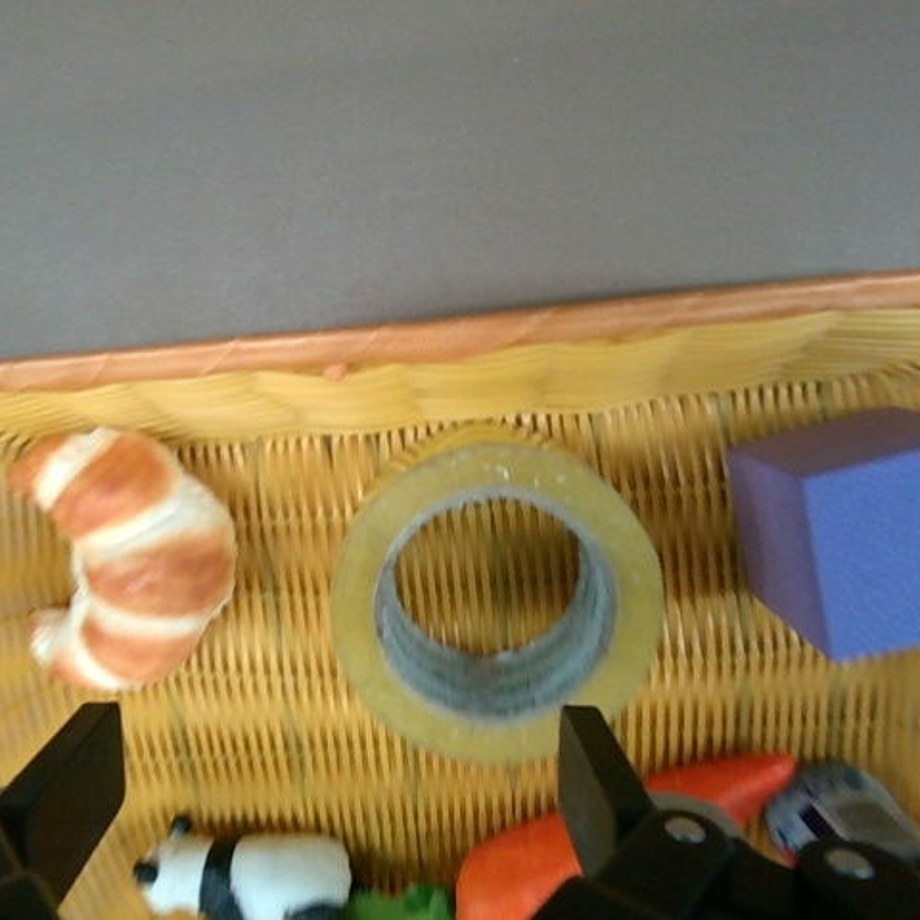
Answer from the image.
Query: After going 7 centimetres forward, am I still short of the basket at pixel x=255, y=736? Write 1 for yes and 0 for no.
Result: 1
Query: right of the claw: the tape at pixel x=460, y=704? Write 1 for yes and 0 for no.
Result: 1
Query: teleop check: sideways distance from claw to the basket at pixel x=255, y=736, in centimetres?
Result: left: 4.5 centimetres
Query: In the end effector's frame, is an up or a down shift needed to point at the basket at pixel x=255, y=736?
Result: down
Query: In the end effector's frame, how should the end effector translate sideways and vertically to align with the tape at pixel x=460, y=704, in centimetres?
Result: right: 3.6 centimetres; down: 2.9 centimetres
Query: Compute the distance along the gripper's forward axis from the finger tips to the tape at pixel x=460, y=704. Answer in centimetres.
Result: 9.4 centimetres
